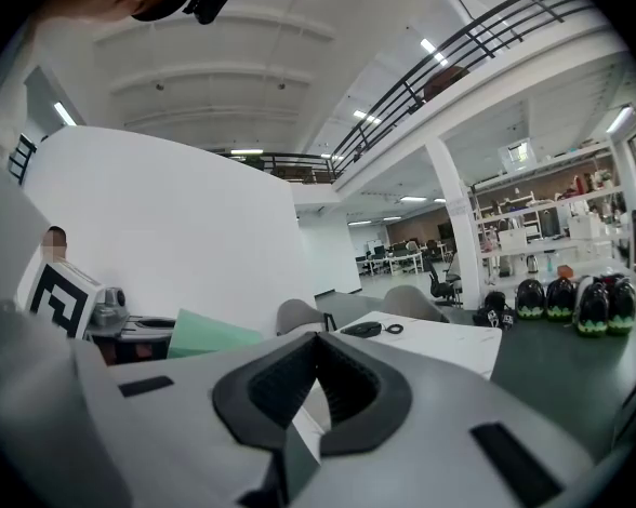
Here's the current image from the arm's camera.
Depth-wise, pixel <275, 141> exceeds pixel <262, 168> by 2.29 metres.
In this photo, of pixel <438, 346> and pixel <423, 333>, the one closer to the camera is pixel <438, 346>.
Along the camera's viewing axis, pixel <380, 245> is 6.08 metres out.
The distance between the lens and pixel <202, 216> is 1.23 metres.
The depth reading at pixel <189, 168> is 1.20 metres.
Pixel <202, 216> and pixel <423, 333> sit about 1.72 metres from each other.
